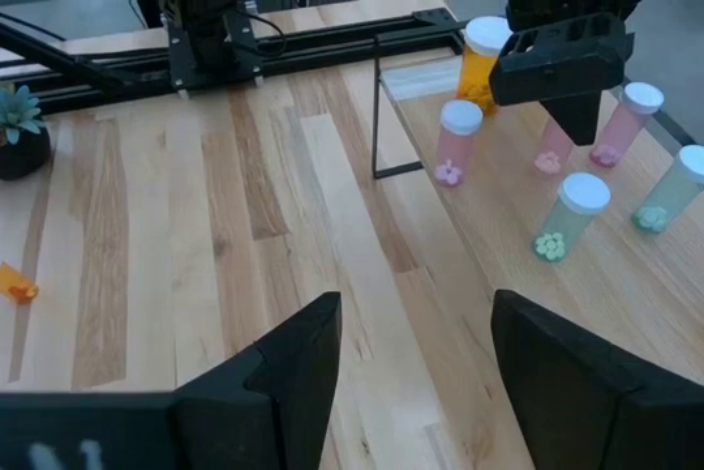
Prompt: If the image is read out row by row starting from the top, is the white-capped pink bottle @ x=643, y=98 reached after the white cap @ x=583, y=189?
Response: No

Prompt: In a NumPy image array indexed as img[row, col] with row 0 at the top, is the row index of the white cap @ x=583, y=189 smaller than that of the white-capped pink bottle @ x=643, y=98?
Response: No

